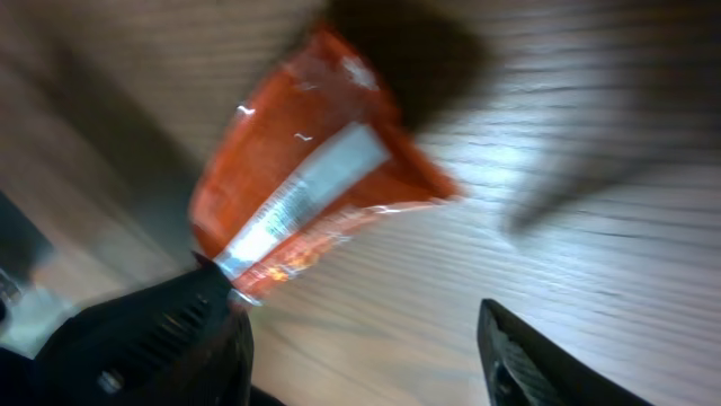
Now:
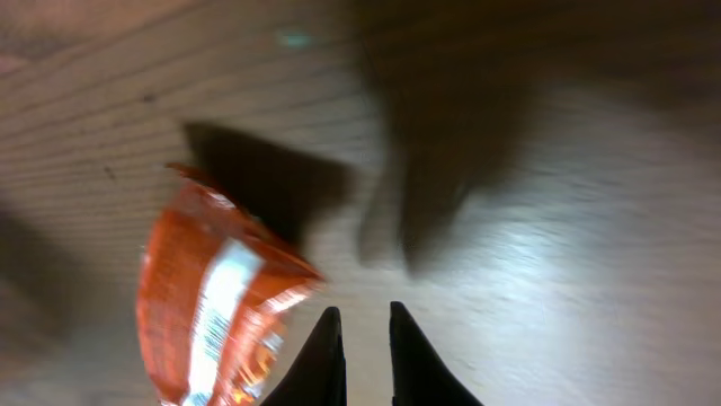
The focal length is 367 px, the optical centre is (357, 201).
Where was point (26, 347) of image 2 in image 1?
[102, 211]
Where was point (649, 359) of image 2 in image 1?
out of view
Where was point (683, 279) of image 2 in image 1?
out of view
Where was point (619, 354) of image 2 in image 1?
out of view
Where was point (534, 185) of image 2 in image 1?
out of view
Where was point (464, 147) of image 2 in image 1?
out of view
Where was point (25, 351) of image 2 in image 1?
[100, 214]
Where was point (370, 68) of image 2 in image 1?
out of view
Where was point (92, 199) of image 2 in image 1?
[191, 34]
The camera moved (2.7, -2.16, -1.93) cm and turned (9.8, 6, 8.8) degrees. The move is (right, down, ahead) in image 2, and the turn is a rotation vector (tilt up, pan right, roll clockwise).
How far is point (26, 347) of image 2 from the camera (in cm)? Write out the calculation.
Same point in image 1: (102, 211)
Lens distortion: small
Corrected for the turn = (102, 211) rotated by (-9.8, -6, -8.8) degrees = (41, 325)
Disparity in y = 325 - 347 = -22 px
Pixels from centre = 325 - 201 = 124 px
Depth = (focal length × move down - pixels from centre × move ahead) / disparity = (367 × (-2.16) - 124 × (-1.93)) / (-22) = (-792.72 - (-239.32)) / (-22) = -553.4 / (-22) = 25.2 cm
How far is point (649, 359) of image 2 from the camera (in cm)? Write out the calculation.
Same point in image 1: out of view, so can't triangulate
Depth ≈ 9.5 cm
